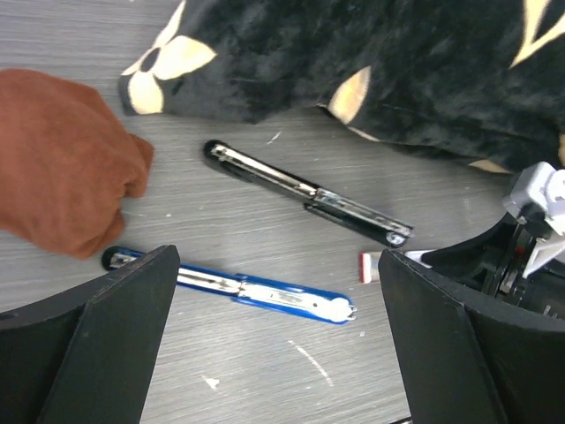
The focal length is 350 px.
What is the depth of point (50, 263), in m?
0.342
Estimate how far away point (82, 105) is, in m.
0.322
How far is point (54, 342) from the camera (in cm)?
6.8
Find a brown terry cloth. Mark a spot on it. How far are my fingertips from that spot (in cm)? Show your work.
Where the fingertips would meet: at (277, 252), depth ~ 14.9 cm
Brown terry cloth: at (71, 161), depth ~ 28.3 cm
Ahead = object depth - fingertip depth = 28.3 - 14.9 = 13.4 cm
Right of the fingertips ~ -17.1 cm
Down from the fingertips ~ -6.0 cm
Straight-line distance = sqrt(ahead**2 + right**2 + down**2) = sqrt(13.4**2 + (-17.1)**2 + (-6.0)**2) = 22.5 cm
